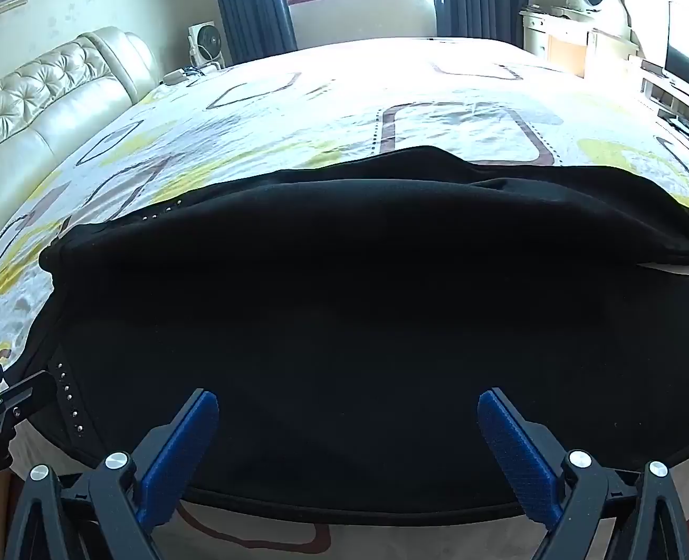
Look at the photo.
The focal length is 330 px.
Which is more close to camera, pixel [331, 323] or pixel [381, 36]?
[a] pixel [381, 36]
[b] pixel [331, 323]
[b] pixel [331, 323]
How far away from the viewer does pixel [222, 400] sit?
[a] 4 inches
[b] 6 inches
[b] 6 inches
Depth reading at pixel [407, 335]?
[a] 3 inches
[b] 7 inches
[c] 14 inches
[b] 7 inches
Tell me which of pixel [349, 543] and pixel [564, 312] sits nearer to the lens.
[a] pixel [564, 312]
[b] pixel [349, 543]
[b] pixel [349, 543]
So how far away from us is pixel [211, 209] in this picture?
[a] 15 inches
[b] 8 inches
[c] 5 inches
[b] 8 inches
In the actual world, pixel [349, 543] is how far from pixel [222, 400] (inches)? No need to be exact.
4 inches
